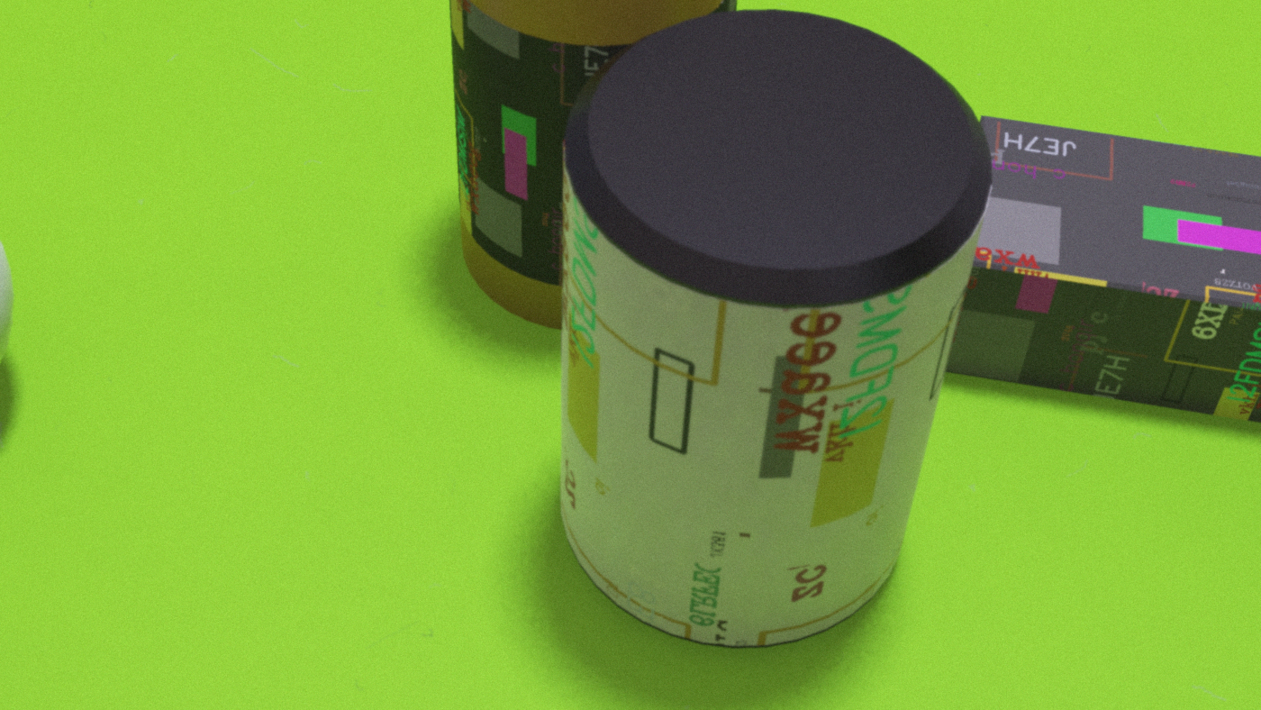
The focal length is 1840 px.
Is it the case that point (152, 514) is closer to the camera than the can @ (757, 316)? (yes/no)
No
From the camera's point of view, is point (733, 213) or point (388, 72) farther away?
Point (388, 72)
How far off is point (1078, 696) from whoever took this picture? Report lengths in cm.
37.1 centimetres
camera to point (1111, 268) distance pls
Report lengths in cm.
39.9 centimetres
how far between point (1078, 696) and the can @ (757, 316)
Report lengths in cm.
12.6 centimetres
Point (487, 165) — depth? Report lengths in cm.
40.4 centimetres
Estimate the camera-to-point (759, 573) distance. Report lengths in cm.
35.1 centimetres
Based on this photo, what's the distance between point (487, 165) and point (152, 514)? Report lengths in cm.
10.4 centimetres
